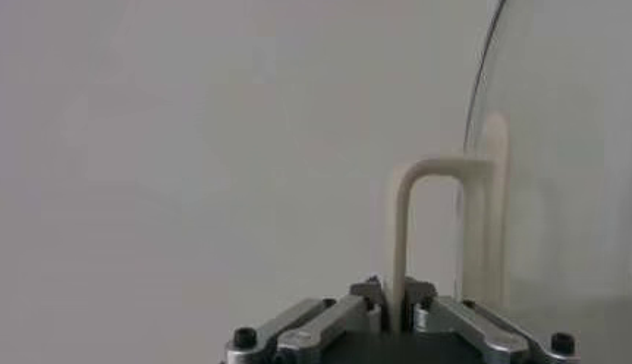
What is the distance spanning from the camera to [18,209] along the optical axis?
2.408 ft

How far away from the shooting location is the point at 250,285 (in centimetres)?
68.5

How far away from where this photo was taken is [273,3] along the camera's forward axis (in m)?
0.604

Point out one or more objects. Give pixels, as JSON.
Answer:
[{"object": "handle", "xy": [399, 228]}]

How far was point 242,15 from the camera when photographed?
2.016ft

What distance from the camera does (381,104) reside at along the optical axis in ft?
1.973

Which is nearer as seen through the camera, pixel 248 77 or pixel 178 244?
pixel 248 77

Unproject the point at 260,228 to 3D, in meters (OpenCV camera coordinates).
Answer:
(-0.073, 0.062, 0.665)

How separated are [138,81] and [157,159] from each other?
0.105 m

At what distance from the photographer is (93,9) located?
2.137 ft

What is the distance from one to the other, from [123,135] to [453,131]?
43.8 centimetres

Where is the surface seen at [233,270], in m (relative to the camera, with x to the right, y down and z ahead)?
(-0.111, 0.122, 0.685)

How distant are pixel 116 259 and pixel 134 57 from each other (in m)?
0.280

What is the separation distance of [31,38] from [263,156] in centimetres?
34.8

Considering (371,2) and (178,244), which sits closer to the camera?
(371,2)

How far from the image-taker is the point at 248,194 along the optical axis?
2.163 ft

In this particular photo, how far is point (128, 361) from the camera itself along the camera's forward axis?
747mm

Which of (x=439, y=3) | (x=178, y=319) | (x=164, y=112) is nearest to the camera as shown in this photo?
(x=439, y=3)
